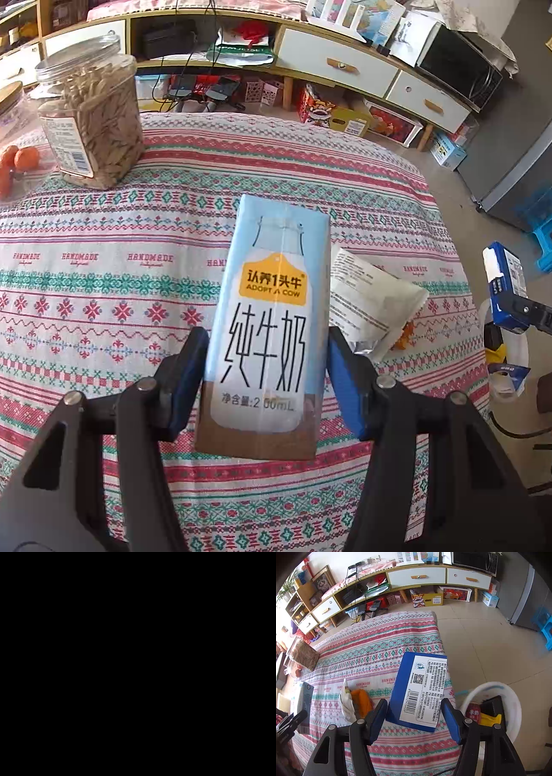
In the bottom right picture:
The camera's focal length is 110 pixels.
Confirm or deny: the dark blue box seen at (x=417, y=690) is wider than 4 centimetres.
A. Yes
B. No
A
